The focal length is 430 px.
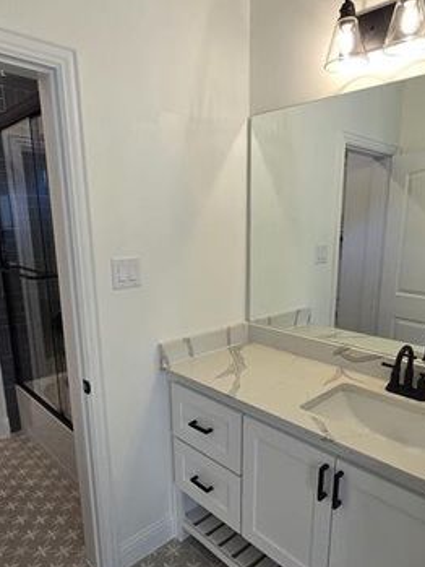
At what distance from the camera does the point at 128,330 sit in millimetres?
1694

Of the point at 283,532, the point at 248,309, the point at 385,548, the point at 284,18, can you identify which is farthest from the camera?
the point at 248,309

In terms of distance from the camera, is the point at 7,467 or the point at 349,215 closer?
the point at 349,215

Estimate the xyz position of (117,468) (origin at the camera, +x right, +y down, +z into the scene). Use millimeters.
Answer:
(-389, 769, 1720)

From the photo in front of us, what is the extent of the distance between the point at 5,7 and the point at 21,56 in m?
0.12

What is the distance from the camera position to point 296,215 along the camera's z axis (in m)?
2.03

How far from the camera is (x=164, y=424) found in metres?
1.86

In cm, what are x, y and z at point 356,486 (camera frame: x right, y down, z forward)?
(41, 59, 117)

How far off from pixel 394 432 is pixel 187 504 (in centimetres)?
105

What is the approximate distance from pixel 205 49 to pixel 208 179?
0.50 metres

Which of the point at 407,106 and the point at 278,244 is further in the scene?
the point at 278,244

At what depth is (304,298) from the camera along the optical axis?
6.63 feet

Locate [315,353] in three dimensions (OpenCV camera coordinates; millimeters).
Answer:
(463, 319, 1873)

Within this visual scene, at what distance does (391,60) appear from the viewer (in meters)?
1.49

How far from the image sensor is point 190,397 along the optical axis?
172 cm

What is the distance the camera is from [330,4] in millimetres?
1638

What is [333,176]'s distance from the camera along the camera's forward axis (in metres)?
1.88

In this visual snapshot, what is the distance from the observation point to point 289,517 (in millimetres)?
1383

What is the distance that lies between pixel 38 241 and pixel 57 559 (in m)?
1.70

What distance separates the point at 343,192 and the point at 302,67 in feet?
1.69

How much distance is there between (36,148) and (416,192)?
191cm

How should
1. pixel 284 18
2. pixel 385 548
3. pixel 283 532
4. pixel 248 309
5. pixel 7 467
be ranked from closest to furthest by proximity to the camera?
1. pixel 385 548
2. pixel 283 532
3. pixel 284 18
4. pixel 248 309
5. pixel 7 467

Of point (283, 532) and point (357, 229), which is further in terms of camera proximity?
point (357, 229)
